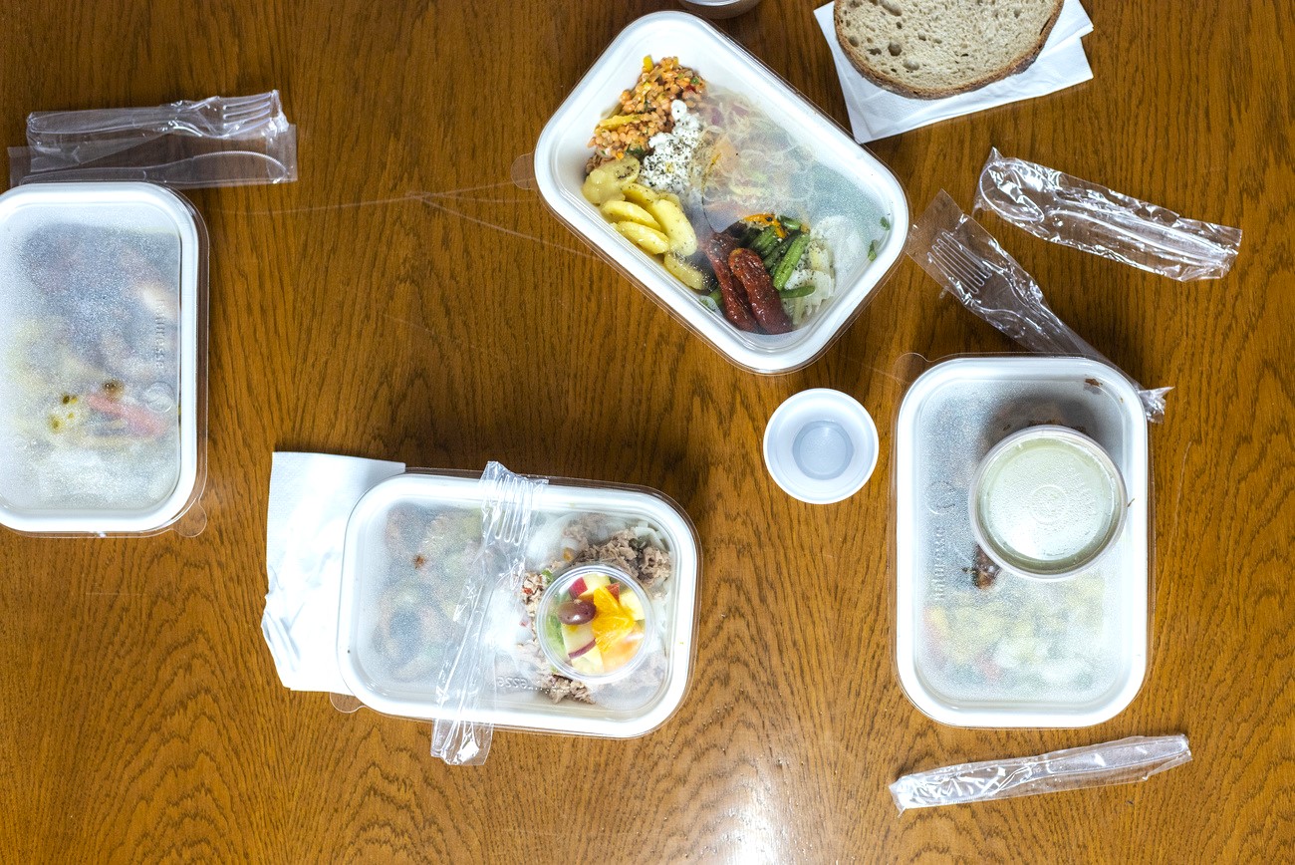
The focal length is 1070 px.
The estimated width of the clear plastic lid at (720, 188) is 0.15 m.
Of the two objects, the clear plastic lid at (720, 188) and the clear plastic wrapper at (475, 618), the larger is the clear plastic lid.
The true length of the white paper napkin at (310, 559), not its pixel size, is 0.15 m.
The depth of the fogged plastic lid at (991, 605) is 0.64 m.
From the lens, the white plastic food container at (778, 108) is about 0.65 m away.
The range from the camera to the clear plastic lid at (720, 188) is 0.67 m.
